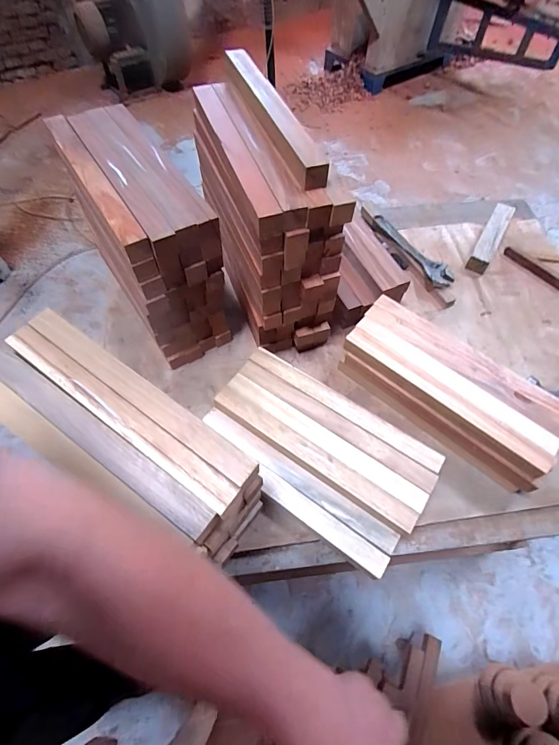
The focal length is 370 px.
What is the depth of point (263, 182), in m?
0.558
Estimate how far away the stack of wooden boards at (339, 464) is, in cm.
56.4
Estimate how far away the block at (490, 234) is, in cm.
81.8
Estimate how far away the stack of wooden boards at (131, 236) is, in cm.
61.8
